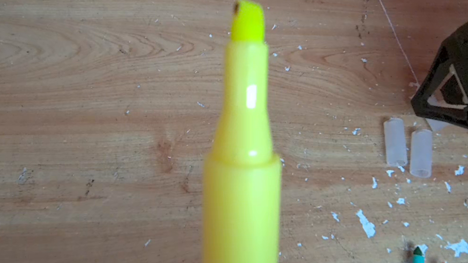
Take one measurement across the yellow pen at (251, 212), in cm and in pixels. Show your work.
True span ≈ 1.4 cm
Edges: (203, 211), (279, 213)
Span in pixels = √((279 − 203)² + (213 − 211)²) = 76 px
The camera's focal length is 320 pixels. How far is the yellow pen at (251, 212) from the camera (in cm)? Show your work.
Depth = focal length × true span / span in pixels = 320 × 1.4 / 76 = 5.9 cm
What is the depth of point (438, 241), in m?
0.249
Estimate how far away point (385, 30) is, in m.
0.330
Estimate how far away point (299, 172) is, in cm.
25.9
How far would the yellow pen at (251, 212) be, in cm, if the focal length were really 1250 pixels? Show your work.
Depth = focal length × true span / span in pixels = 1250 × 1.4 / 76 = 23.0 cm
